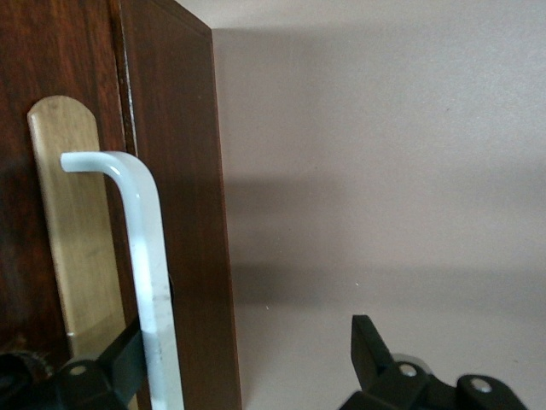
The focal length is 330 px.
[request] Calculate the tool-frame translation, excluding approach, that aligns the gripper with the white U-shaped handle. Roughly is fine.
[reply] Left 2 in, up 3 in.
